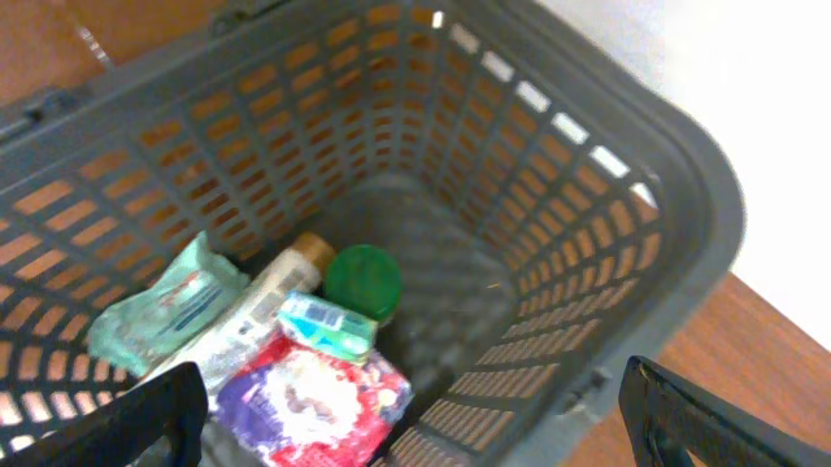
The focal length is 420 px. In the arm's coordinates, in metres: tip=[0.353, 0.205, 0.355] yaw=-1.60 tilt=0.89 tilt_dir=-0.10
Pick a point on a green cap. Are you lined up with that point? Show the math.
Green cap: pixel (361, 284)
Where the gripper would land if it went straight down: (386, 415)
Error right in the image: about -0.026 m
Error up in the image: about 0.104 m
Image right, in the arm's axes = (cos(yaw), sin(yaw)) = (cos(-1.60), sin(-1.60)) = (-0.029, -1.000)
Image up, in the arm's axes = (-sin(yaw), cos(yaw)) = (1.000, -0.029)
Move = error right * image right + error up * image up = -0.026 * (-0.029, -1.000) + 0.104 * (1.000, -0.029) = (0.105, 0.023) m
Target = tip + move = (0.353, 0.205) + (0.105, 0.023) = (0.458, 0.228) m
Length of the move = sqrt(0.105^2 + 0.023^2) = 0.107 m
Lined up (within 0.02 m)? 0.107 >= 0.02, so no
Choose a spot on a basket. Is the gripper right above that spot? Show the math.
Basket: pixel (420, 127)
Where the gripper would land if it went straight down: (386, 415)
Error right in the image: about 0.024 m
Error up in the image: about 0.266 m
Image right, in the arm's axes = (cos(yaw), sin(yaw)) = (cos(-1.60), sin(-1.60)) = (-0.029, -1.000)
Image up, in the arm's axes = (-sin(yaw), cos(yaw)) = (1.000, -0.029)
Move = error right * image right + error up * image up = 0.024 * (-0.029, -1.000) + 0.266 * (1.000, -0.029) = (0.265, -0.032) m
Target = tip + move = (0.353, 0.205) + (0.265, -0.032) = (0.618, 0.173) m
Length of the move = sqrt(0.265^2 + (-0.032)^2) = 0.267 m
Lined up (within 0.02 m)? 0.267 >= 0.02, so no
